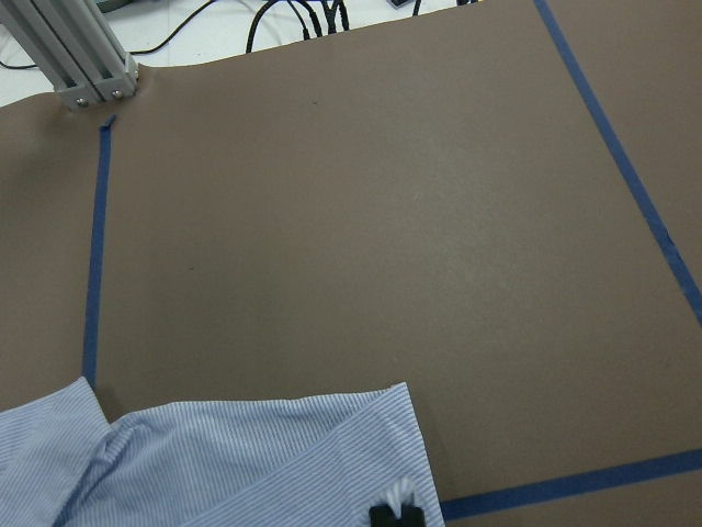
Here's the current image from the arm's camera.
If I'm looking through this camera, how far away is pixel column 495, row 325?
A) 4 in B) 7 in C) 13 in
C
which is deeper pixel column 634, row 385 or pixel column 304, row 46
A) pixel column 304, row 46 B) pixel column 634, row 385
A
Let me know the depth of pixel column 36, row 371.
A) 21 in B) 34 in C) 14 in D) 53 in
C
Pixel column 185, row 475 is how far from pixel column 36, row 371?
A) 5 in B) 30 in C) 17 in D) 10 in
A
Work out how far pixel column 185, row 475 is from the camera's viewpoint.
A) 19 in B) 32 in C) 12 in D) 7 in
C
Along the viewing direction, how far away is pixel column 188, row 73?
A) 36 in B) 141 in C) 18 in D) 71 in
C
What depth does the camera see pixel column 590, row 377 at?
A) 12 in B) 6 in
A
